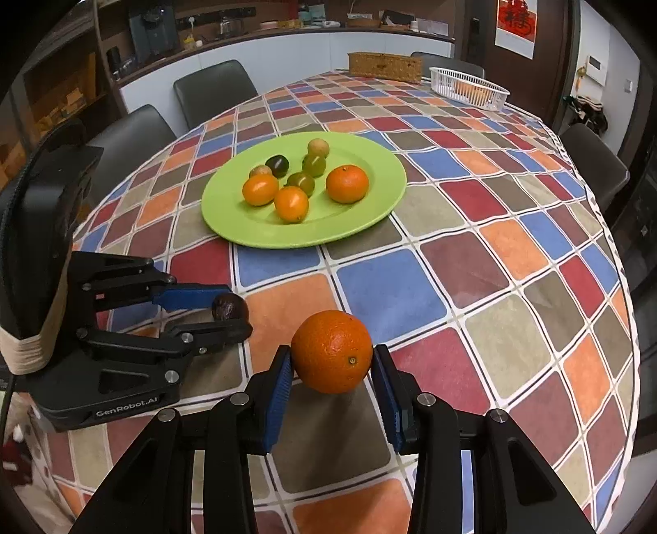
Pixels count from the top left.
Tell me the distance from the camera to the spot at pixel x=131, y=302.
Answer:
About 127 millimeters.
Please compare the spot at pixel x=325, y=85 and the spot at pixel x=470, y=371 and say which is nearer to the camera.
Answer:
Closer: the spot at pixel x=470, y=371
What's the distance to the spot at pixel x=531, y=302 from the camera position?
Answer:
It's 171 millimeters away.
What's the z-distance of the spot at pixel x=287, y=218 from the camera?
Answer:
The camera is 212 millimeters from the spot at pixel x=287, y=218.
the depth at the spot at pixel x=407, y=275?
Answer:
It's roughly 193 millimeters from the lens.
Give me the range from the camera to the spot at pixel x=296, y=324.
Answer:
I'd estimate 174 millimeters.
